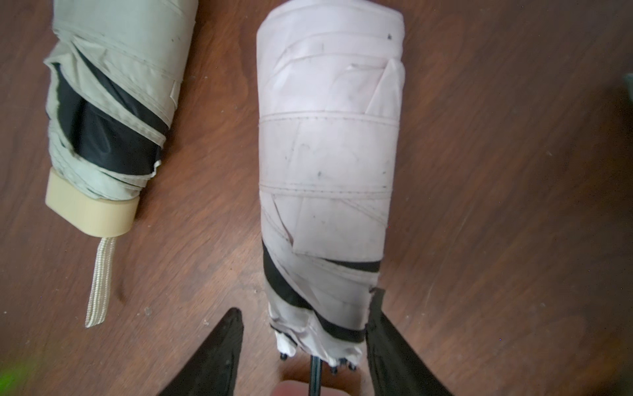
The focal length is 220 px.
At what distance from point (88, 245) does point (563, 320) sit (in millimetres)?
296

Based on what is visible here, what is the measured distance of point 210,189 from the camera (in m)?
0.141

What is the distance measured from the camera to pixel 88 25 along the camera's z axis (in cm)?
9.9

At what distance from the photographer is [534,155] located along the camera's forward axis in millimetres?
110

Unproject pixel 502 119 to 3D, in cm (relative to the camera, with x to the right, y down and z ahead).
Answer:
(9.7, -3.6, 11.1)

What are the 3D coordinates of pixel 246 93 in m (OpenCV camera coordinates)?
(-0.037, -0.057, 0.131)

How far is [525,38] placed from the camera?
0.106 metres

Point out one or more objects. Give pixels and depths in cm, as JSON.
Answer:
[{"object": "folded beige fabric umbrella", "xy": [130, 51], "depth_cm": 10.4}, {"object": "folded pink fabric umbrella", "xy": [329, 171], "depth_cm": 8.5}]

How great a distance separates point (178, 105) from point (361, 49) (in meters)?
0.117

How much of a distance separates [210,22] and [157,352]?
0.206 m

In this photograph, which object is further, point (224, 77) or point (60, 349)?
point (60, 349)

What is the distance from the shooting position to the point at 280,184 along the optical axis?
0.291ft

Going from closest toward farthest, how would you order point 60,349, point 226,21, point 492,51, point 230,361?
point 230,361
point 492,51
point 226,21
point 60,349

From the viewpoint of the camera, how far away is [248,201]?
13.7 cm

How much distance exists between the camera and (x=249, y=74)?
13.0cm

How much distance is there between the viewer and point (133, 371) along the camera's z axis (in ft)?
0.530

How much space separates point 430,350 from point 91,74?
0.709 feet

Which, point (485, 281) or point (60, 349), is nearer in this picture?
point (485, 281)
